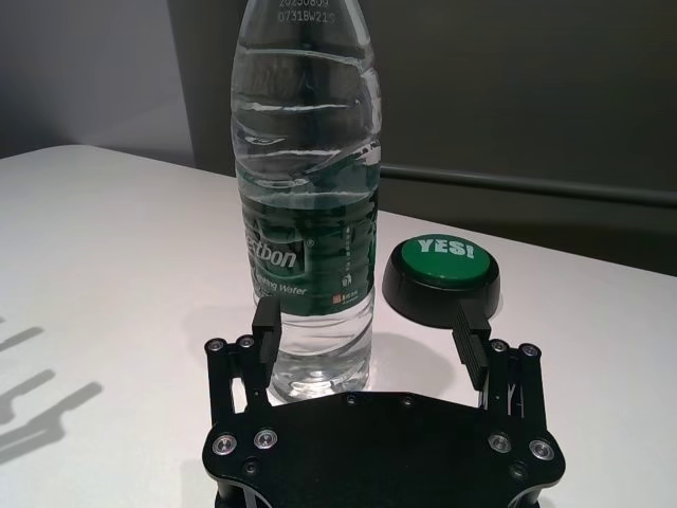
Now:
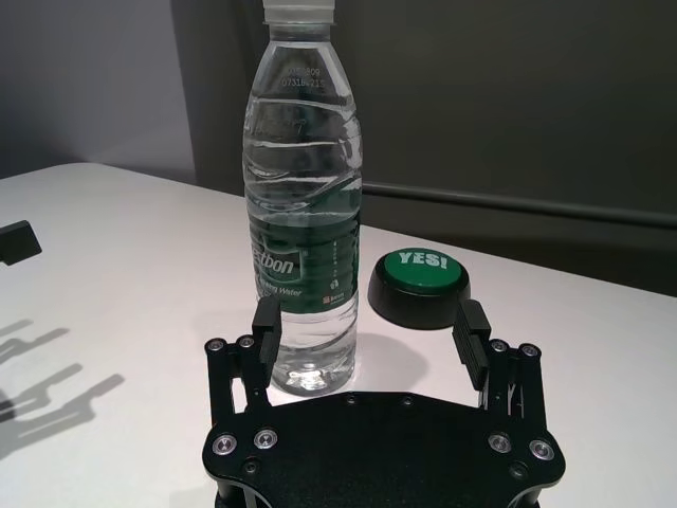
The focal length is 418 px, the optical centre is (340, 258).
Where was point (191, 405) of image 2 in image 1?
[180, 420]
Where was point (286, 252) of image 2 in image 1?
[286, 241]
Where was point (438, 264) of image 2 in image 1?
[463, 252]
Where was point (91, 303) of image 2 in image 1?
[73, 298]
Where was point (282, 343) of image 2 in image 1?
[284, 348]
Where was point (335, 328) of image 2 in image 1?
[348, 332]
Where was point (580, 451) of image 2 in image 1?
[643, 479]
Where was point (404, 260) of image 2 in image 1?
[425, 249]
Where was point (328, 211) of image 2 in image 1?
[338, 190]
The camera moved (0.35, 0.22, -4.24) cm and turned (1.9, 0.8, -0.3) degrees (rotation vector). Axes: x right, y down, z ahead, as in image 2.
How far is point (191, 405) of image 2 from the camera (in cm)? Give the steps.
Match in image 1: (180, 420)
Lens distortion: small
Corrected for the turn = (180, 420) rotated by (-1.9, -0.8, 0.3) degrees = (170, 436)
Disparity in y = 436 - 405 = 31 px
Pixels from centre = 436 - 258 = 178 px
Depth = (focal length × move down - pixels from centre × move ahead) / disparity = (418 × 0.22 - 178 × (-4.24)) / 31 = (91.96 - (-754.72)) / 31 = 846.68 / 31 = 27.3 cm
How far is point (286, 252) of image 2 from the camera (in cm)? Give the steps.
Match in image 1: (286, 241)
Lens distortion: small
Corrected for the turn = (286, 241) rotated by (-1.9, -0.8, 0.3) degrees = (280, 255)
Disparity in x = 280 - 286 = -6 px, too small to triangulate
Depth ≈ 21.9 cm
